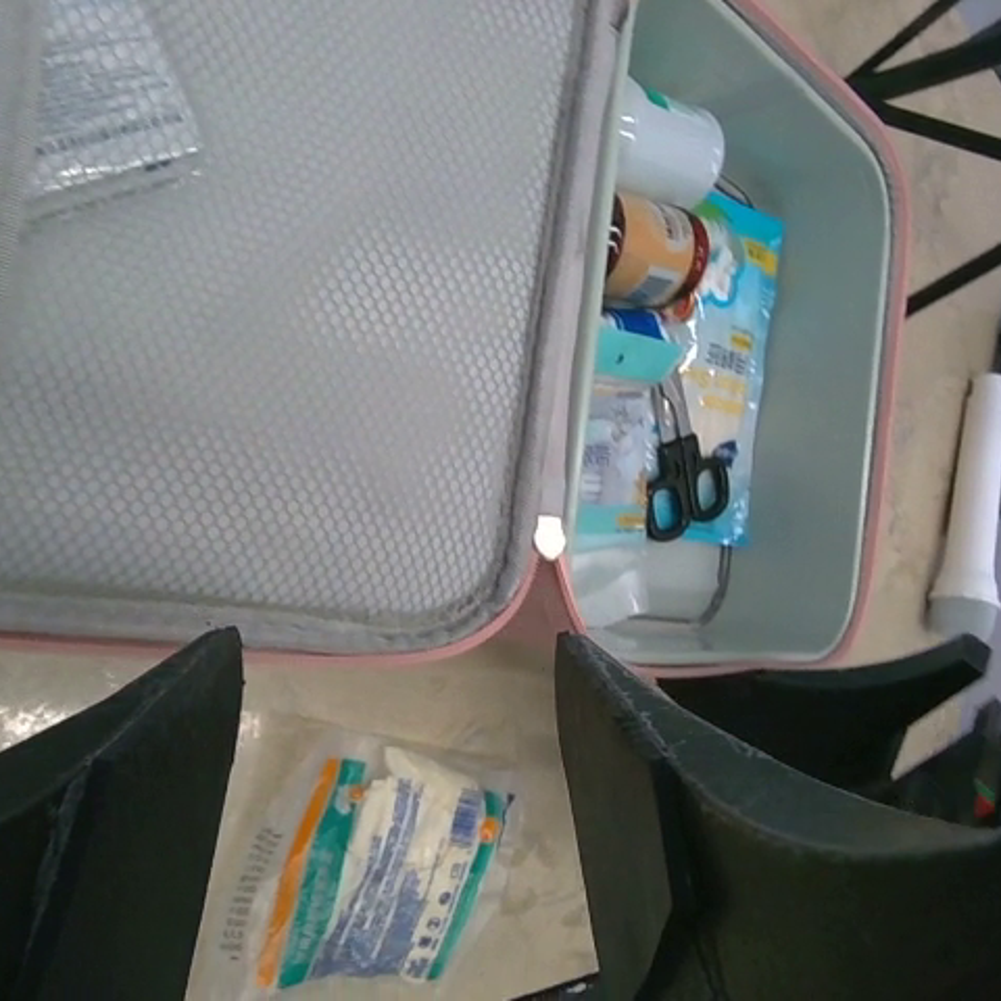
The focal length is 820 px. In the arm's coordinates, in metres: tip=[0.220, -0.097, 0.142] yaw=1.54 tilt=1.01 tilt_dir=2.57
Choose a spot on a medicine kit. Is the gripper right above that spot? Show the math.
Medicine kit: pixel (222, 343)
Going straight down, the gripper lands at: (207, 593)
Gap right in the image: about 0.003 m
Gap up in the image: about 0.064 m
Image right, in the arm's axes = (cos(yaw), sin(yaw)) = (cos(1.54), sin(1.54)) = (0.031, 1.000)
Image up, in the arm's axes = (-sin(yaw), cos(yaw)) = (-1.000, 0.031)
Move = gap right * image right + gap up * image up = 0.003 * (0.031, 1.000) + 0.064 * (-1.000, 0.031) = (-0.064, 0.005) m
Target = tip + move = (0.220, -0.097) + (-0.064, 0.005) = (0.156, -0.092) m
Distance to move = sqrt((-0.064)^2 + 0.005^2) = 0.064 m
Lined up (within 0.02 m)? 0.064 >= 0.02, so no
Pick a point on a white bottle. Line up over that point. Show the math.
White bottle: pixel (670, 144)
Going straight down, the gripper lands at: (207, 593)
Gap right in the image: about 0.196 m
Gap up in the image: about 0.165 m
Image right, in the arm's axes = (cos(yaw), sin(yaw)) = (cos(1.54), sin(1.54)) = (0.031, 1.000)
Image up, in the arm's axes = (-sin(yaw), cos(yaw)) = (-1.000, 0.031)
Move = gap right * image right + gap up * image up = 0.196 * (0.031, 1.000) + 0.165 * (-1.000, 0.031) = (-0.159, 0.201) m
Target = tip + move = (0.220, -0.097) + (-0.159, 0.201) = (0.061, 0.104) m
Distance to move = sqrt((-0.159)^2 + 0.201^2) = 0.256 m
Already lined up (within 0.02 m)? 0.256 >= 0.02, so no
